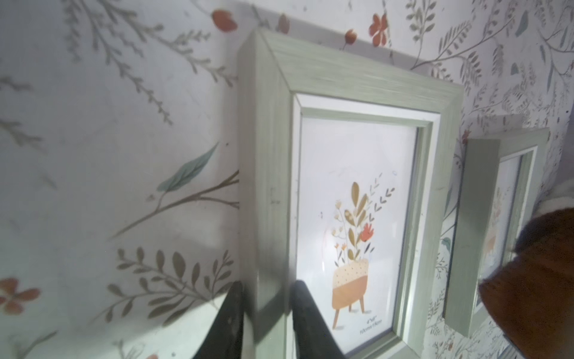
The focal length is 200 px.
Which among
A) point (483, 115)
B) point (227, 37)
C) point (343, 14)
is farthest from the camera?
point (483, 115)

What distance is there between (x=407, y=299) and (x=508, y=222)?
0.170 metres

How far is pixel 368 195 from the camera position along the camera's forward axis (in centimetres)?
12.8

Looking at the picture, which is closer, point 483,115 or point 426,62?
point 426,62

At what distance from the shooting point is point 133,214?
79 mm

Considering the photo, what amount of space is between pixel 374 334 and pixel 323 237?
10.3 centimetres

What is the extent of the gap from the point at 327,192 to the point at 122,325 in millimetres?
110

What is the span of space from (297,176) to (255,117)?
3.0cm

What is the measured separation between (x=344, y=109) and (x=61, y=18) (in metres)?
0.107

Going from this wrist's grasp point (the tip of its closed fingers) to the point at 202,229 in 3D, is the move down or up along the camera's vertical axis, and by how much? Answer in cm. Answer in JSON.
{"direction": "up", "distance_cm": 2.8}

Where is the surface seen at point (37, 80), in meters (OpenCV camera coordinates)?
(-0.073, -0.028, 0.062)

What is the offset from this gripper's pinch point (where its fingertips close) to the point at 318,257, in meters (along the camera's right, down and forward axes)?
(0.026, -0.007, 0.021)

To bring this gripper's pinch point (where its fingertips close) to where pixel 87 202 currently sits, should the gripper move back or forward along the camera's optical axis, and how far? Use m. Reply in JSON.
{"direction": "back", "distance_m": 0.023}

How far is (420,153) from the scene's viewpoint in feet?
0.447

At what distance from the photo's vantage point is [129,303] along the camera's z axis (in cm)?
8.4

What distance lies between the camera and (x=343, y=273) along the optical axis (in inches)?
5.05

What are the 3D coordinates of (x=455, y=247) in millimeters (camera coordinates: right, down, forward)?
(194, 70, 213)

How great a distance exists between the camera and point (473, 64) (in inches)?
7.02

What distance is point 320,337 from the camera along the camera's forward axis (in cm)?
6.1

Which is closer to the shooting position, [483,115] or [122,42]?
[122,42]

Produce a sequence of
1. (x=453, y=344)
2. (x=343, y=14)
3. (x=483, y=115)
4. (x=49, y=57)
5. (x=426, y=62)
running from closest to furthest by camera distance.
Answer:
(x=49, y=57), (x=343, y=14), (x=426, y=62), (x=483, y=115), (x=453, y=344)

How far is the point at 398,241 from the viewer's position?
0.489 ft

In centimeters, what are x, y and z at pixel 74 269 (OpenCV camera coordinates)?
(-7.3, 3.2, 7.4)

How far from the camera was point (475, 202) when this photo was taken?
196 millimetres

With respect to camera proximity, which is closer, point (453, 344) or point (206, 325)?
point (206, 325)

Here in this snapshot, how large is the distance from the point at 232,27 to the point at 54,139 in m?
0.074

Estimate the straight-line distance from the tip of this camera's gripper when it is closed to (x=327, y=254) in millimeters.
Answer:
41
